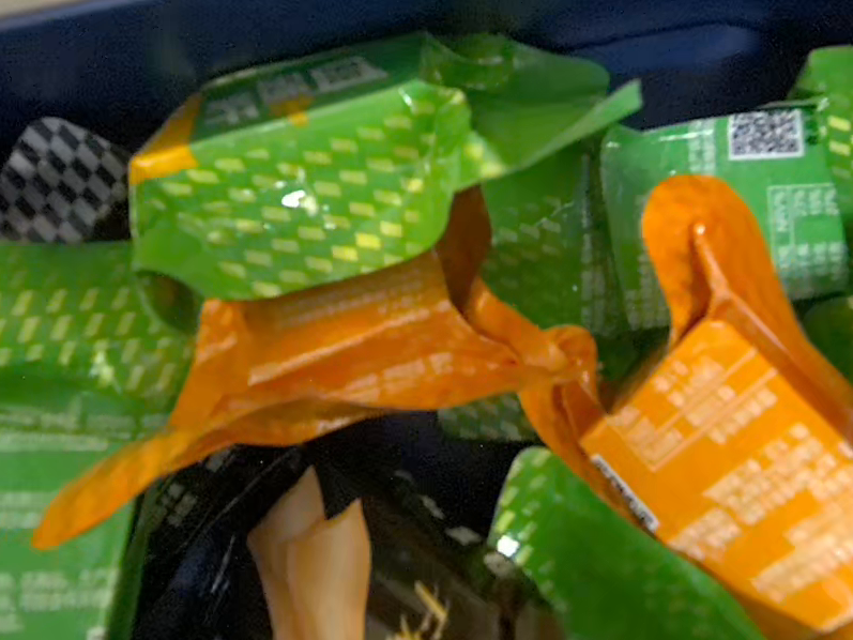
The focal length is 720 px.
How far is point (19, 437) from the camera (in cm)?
10.2
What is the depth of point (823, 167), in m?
0.129
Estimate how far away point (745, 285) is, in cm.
9.9
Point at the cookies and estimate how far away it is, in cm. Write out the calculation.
Position in the image: (328, 178)
Opposite edges: (358, 45), (406, 262)
Apparent span = √((406 − 358)² + (262 − 45)²) = 222 px
Real span ≈ 3.3 cm
Distance from the camera = focal length × real span / apparent span = 720 × 3.3 / 222 = 10.7 cm
